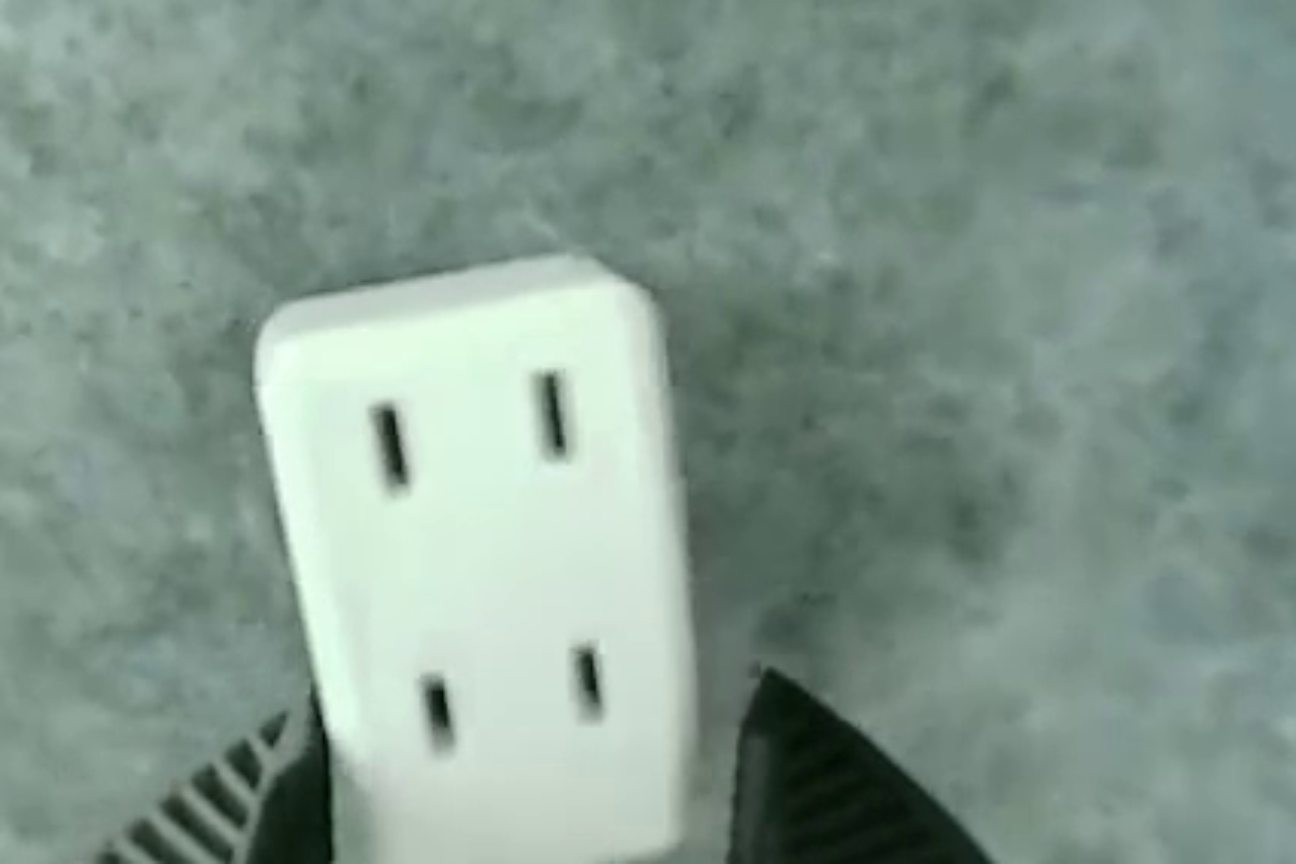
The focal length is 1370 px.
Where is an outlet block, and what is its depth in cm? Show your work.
Pixel: (463, 518)
Edges: (306, 635), (689, 564)
Apparent size = √((689 − 306)² + (635 − 564)²) = 390 px
Physical size ≈ 2.9 cm
Depth = focal length × physical size / apparent size = 1370 × 2.9 / 390 = 10.2 cm
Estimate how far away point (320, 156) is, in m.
0.111
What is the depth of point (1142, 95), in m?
0.115
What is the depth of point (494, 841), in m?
0.109
